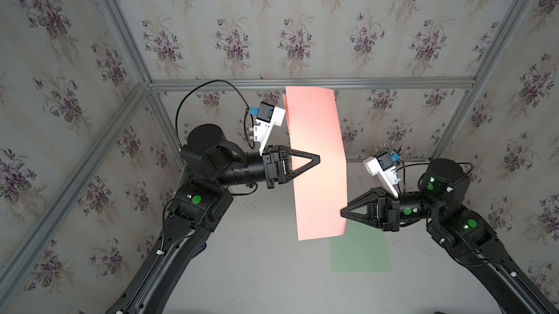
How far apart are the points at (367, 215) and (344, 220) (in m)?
0.054
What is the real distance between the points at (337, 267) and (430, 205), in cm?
48.3
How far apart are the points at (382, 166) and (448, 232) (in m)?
0.163
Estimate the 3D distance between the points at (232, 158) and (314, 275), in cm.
57.6
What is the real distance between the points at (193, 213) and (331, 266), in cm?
60.2
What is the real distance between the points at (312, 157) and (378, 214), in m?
0.168
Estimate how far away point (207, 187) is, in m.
0.475
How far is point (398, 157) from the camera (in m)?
0.505
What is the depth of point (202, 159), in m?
0.396
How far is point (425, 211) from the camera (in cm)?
50.6
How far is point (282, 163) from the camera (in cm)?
47.6
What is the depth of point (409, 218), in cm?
51.4
